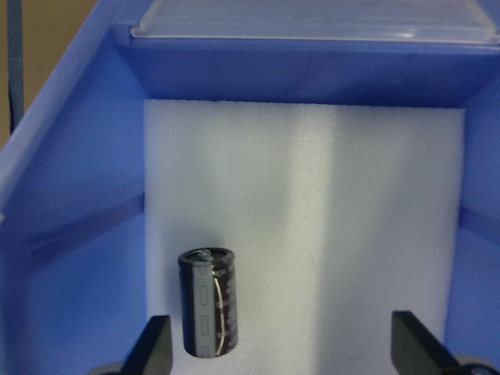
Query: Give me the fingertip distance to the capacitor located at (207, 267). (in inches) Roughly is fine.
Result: 2 inches
